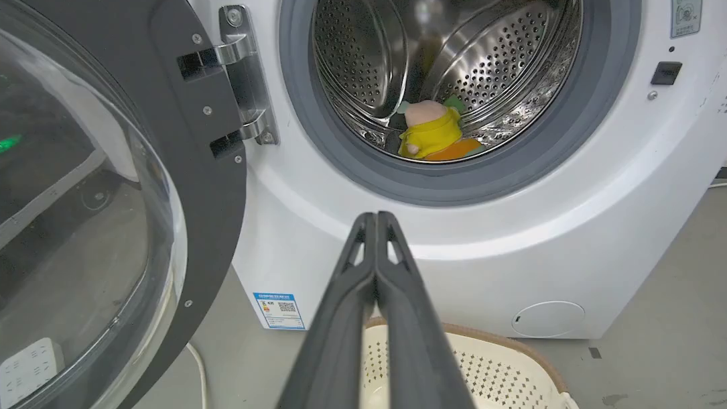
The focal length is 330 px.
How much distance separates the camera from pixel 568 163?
0.36 m

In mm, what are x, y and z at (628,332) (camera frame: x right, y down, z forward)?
(498, 241, 577)

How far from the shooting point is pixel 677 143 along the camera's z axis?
309 mm

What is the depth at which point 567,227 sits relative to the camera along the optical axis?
39.5 cm

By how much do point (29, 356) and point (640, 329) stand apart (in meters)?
0.86

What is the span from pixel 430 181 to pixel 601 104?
0.671 feet

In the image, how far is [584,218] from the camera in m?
0.38

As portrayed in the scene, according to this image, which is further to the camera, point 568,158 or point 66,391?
point 568,158

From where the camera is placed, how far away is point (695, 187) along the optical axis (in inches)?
13.22

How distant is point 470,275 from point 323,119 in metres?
0.29

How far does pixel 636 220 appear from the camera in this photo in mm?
373

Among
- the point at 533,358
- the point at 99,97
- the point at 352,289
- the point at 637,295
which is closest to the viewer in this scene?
the point at 352,289

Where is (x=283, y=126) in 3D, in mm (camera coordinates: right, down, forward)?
(-92, -88, 375)

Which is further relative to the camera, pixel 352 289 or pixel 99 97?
pixel 99 97

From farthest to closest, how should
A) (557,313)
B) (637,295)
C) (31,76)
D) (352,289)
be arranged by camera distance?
(637,295) > (557,313) > (31,76) > (352,289)

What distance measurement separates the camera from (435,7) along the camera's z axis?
0.60 metres

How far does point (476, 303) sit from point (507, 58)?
19.38 inches

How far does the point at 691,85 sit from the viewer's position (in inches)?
11.29

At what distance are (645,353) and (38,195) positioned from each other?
2.768 ft

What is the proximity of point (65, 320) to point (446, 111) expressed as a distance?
54.3cm

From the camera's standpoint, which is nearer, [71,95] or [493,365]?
[71,95]

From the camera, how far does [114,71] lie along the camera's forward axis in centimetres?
22.7

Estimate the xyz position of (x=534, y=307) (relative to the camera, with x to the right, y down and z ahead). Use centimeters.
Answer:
(26.6, 16.2, 49.9)
